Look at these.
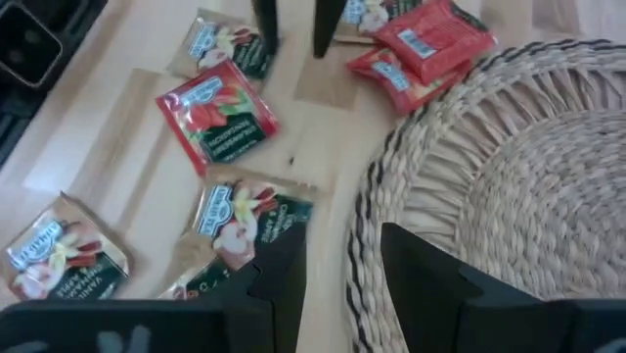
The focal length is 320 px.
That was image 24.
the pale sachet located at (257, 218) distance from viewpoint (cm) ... 20.0
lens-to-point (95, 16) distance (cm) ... 27.0
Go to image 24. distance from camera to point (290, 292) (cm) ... 7.4
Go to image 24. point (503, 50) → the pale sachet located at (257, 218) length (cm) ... 23.2
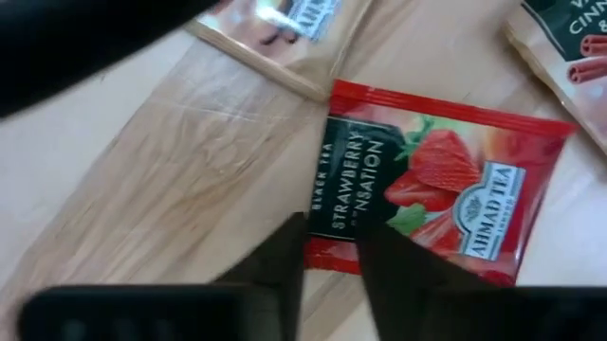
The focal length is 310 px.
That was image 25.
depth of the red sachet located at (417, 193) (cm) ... 9.3
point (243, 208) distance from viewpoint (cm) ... 9.7
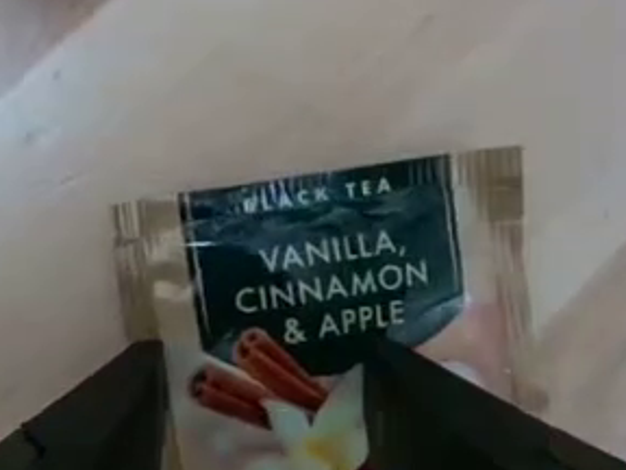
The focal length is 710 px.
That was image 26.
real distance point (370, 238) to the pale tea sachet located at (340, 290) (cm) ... 0.9
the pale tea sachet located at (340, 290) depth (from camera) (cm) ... 11.2
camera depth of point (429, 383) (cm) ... 8.9
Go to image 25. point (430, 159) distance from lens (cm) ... 9.2
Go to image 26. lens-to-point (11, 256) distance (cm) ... 9.9
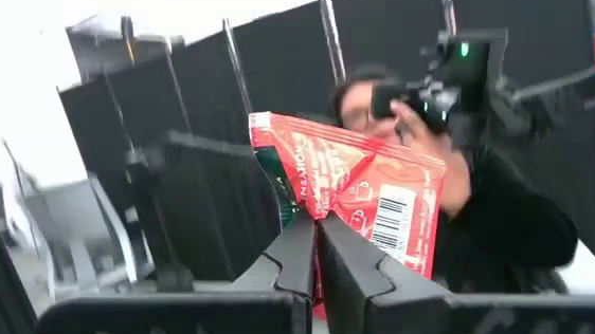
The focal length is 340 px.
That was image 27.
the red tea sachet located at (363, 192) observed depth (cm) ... 11.6
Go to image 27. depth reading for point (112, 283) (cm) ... 201.2
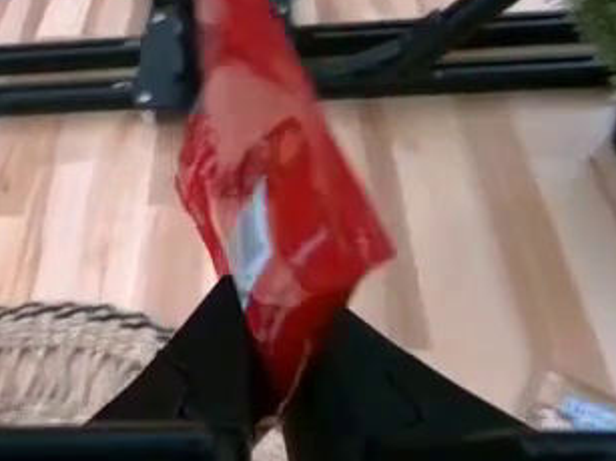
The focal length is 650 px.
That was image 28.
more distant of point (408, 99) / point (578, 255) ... point (408, 99)
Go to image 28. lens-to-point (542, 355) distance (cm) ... 38.0
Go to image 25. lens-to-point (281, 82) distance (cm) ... 9.0
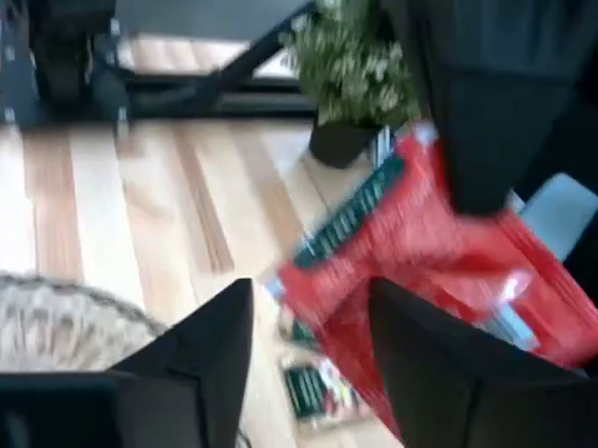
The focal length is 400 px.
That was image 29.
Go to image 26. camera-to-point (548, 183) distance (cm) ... 12.2
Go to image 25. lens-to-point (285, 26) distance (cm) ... 8.6
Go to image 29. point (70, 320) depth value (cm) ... 29.5
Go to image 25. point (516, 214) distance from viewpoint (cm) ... 9.3
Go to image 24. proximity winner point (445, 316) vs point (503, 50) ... point (445, 316)
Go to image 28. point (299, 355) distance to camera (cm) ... 8.0
